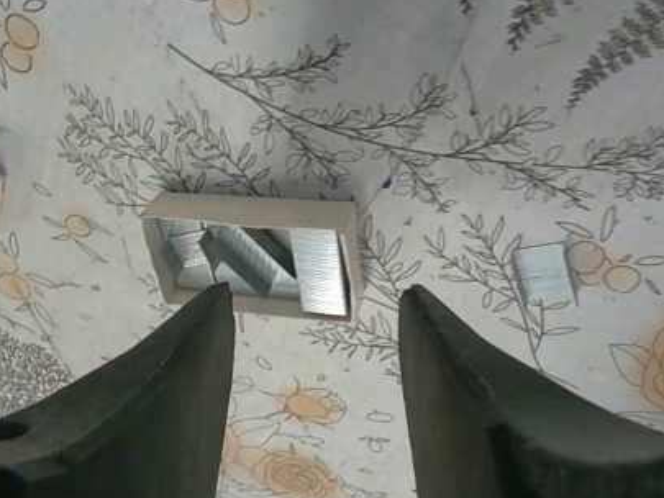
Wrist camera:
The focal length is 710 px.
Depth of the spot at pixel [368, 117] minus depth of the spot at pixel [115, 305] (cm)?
-6 cm

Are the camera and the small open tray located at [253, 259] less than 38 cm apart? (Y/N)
Y

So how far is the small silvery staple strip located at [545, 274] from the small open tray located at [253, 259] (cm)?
7 cm

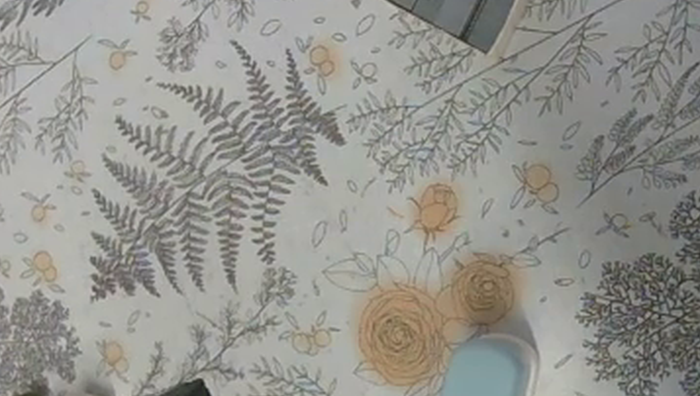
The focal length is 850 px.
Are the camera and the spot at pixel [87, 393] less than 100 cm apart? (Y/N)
Y

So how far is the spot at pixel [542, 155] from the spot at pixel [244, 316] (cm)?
16 cm

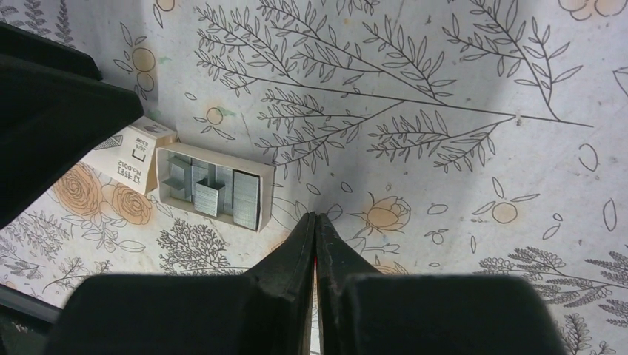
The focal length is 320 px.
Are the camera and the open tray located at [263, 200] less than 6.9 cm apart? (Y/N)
N

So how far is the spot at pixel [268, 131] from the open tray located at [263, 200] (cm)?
3 cm

